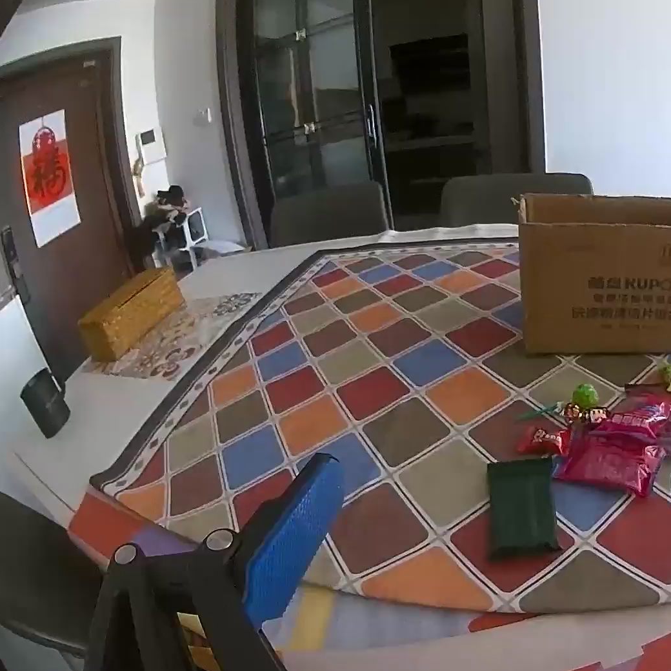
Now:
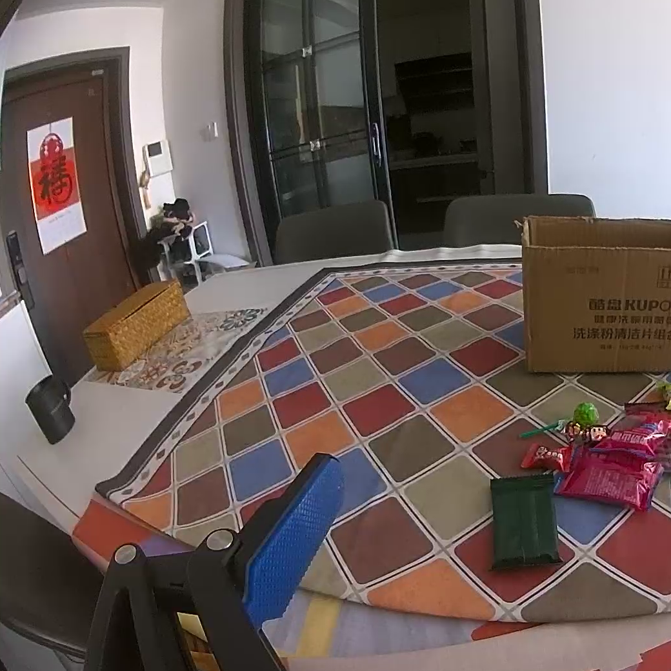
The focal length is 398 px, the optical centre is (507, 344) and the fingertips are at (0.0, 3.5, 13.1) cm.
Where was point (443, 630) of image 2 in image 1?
[439, 622]
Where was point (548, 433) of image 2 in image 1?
[546, 415]
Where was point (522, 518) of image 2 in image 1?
[520, 504]
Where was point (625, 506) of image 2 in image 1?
[626, 492]
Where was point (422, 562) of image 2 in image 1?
[417, 551]
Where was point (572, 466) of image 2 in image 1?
[571, 449]
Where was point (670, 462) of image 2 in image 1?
out of view
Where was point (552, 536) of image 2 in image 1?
[551, 523]
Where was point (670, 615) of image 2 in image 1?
out of view
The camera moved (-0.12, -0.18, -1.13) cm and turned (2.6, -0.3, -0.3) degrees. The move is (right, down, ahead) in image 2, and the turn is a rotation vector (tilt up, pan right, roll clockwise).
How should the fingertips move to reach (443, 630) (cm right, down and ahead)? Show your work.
In image 1: (439, 622)
Lens distortion: too large to triangulate
Estimated depth ≈ 21.0 cm
Right of the camera ≈ -4.2 cm
Down from the camera ≈ 18.9 cm
From the fingertips = (right, down, depth) − fingertips = (-4.2, 18.9, 21.0) − (0.0, 3.5, 13.1) = (-4.2, 15.4, 7.9) cm
Between the fingers? no
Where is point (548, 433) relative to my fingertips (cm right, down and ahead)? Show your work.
In image 1: (546, 415)
Lens distortion: small
Corrected for the turn = (546, 415) rotated by (-2.6, 0.3, 0.3) degrees = (548, 434)
Disparity in y = 434 − 433 = 1 px, too small to triangulate
Estimated depth ≈ 37.8 cm
Right of the camera ≈ 3.9 cm
Down from the camera ≈ 8.7 cm
From the fingertips = (right, down, depth) − fingertips = (3.9, 8.7, 37.8) − (0.0, 3.5, 13.1) = (3.9, 5.2, 24.7) cm
Between the fingers? no
